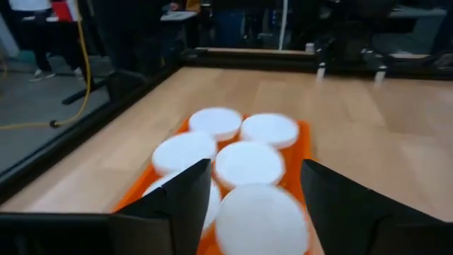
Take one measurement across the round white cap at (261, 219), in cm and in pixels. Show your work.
Actual span ~ 4.6 cm
Opposite edges: (216, 219), (304, 219)
Span in the image = 304 - 216 = 88 px
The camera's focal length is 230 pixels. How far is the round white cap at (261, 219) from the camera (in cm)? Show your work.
Depth = focal length * actual span / span in the image = 230 * 4.6 / 88 = 12.0 cm
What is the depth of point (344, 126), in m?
0.304
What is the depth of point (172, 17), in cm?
157.9
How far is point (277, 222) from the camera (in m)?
0.118
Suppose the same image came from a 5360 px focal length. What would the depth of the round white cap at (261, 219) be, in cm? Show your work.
Depth = focal length * actual span / span in the image = 5360 * 4.6 / 88 = 280.2 cm
